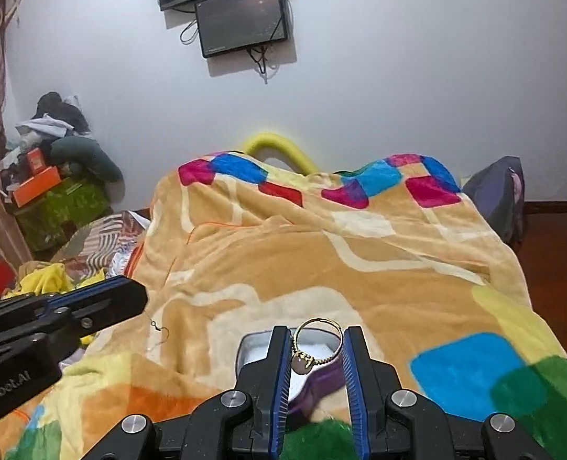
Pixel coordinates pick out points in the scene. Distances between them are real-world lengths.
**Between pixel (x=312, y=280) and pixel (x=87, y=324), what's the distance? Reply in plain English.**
Approximately 11.2 in.

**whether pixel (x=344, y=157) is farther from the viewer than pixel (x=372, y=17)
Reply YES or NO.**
YES.

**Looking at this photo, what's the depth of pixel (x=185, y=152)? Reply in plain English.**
It's 63.4 in away.

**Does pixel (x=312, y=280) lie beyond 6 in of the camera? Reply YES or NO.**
YES.

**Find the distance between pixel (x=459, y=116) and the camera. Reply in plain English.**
50.8 in or so.

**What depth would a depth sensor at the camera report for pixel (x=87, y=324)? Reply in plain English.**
Pixel (x=87, y=324) sits about 4.8 in away.

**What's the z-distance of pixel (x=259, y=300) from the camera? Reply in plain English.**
Maybe 14.9 in.

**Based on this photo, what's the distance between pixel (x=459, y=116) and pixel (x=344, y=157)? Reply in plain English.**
They're about 23.5 in apart.

